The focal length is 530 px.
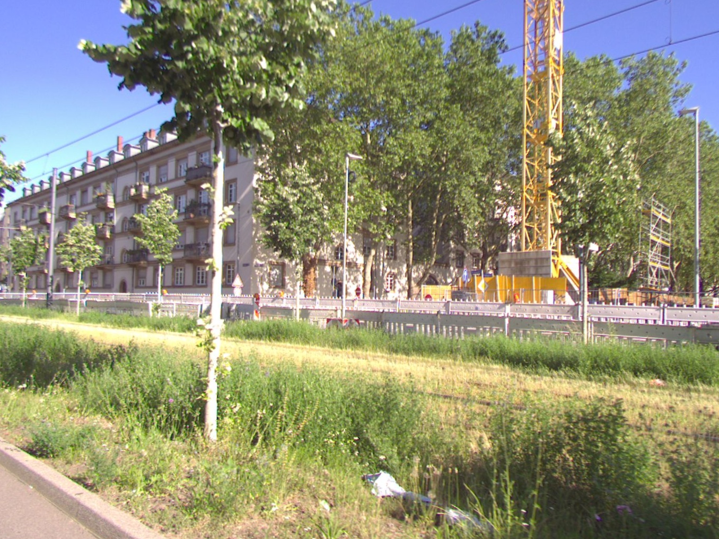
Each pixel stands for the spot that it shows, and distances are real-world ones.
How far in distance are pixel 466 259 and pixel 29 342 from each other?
182ft

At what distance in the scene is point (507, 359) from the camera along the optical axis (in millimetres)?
11777

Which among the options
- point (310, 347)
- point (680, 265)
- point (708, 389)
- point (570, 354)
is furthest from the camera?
point (680, 265)

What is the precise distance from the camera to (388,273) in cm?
5145

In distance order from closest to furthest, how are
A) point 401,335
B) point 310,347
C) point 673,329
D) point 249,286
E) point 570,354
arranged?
point 570,354
point 673,329
point 310,347
point 401,335
point 249,286

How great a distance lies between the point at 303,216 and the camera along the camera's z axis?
18721 mm

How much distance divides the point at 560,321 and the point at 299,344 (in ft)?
24.2

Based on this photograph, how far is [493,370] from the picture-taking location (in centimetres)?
1119

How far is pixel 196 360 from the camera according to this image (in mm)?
12045

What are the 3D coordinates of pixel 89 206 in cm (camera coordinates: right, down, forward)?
(-3081, -698, 6080)

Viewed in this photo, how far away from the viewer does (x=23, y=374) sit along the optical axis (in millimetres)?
9256

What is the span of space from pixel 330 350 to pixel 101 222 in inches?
2065

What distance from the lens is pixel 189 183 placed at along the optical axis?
146ft

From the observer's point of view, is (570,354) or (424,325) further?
(424,325)

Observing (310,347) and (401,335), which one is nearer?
(310,347)

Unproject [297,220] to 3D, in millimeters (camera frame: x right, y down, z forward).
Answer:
(-2190, -1654, 18672)

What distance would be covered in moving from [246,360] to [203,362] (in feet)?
3.37

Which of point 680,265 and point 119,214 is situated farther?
point 680,265

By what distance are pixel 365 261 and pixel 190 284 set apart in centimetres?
1557

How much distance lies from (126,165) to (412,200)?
3204 centimetres

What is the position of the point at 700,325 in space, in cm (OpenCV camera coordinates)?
(729, 117, 1126)

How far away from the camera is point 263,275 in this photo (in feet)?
132

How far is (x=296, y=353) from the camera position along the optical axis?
543 inches
